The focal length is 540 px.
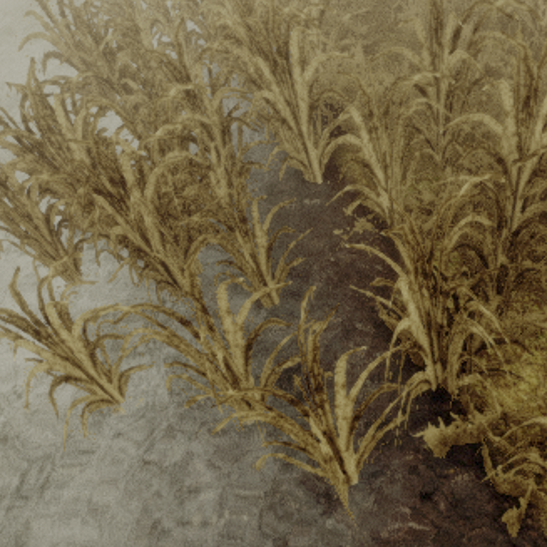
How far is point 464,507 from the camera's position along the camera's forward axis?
11.1 ft

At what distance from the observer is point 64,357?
11.4 feet

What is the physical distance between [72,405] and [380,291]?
7.56ft

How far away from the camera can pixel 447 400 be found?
370 centimetres

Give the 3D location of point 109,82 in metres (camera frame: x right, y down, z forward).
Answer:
(-1.77, -2.05, 5.34)

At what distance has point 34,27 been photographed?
8.57 m

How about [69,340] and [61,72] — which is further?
[61,72]

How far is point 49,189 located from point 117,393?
185 centimetres

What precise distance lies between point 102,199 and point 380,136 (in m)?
2.00

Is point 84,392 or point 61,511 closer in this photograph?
point 61,511

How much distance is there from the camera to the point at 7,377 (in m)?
4.58

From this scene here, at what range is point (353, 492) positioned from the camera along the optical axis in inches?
140

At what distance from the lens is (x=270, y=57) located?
375 centimetres

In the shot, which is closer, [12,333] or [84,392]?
[12,333]

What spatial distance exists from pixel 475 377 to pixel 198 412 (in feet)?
6.30

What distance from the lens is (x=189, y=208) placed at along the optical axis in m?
4.12

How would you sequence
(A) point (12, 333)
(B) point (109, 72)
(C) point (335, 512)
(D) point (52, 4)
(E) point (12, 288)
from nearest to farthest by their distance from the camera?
1. (E) point (12, 288)
2. (A) point (12, 333)
3. (C) point (335, 512)
4. (B) point (109, 72)
5. (D) point (52, 4)

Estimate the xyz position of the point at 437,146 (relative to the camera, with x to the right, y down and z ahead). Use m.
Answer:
(1.32, -1.06, 4.40)

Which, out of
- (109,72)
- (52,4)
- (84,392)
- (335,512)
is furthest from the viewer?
(52,4)

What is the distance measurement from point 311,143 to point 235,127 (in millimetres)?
1521

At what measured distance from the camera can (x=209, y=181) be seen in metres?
4.03

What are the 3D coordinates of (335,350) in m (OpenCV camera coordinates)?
(0.42, 0.51, 4.05)

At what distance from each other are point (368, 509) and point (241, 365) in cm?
109
